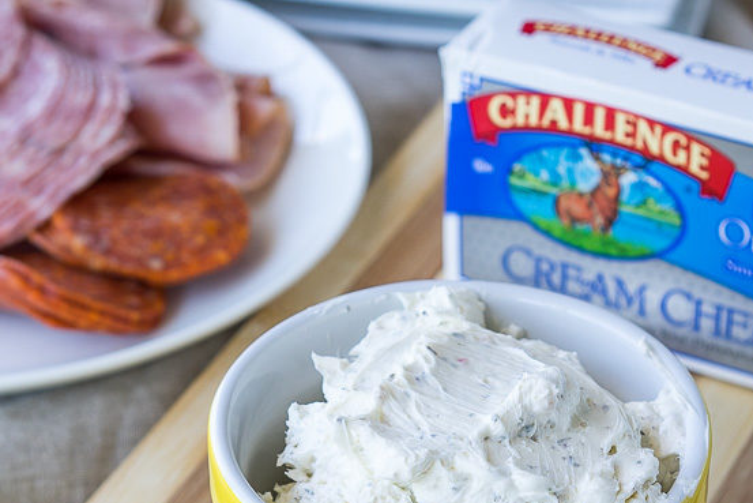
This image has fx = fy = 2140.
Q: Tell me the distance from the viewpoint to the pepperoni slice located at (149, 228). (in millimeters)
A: 512 millimetres.
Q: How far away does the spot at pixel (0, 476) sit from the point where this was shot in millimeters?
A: 476 millimetres.
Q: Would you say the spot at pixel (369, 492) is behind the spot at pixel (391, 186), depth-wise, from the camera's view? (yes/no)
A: No.
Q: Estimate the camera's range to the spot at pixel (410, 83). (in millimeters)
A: 604 millimetres.
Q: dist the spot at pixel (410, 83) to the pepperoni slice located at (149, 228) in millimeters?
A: 119 millimetres.
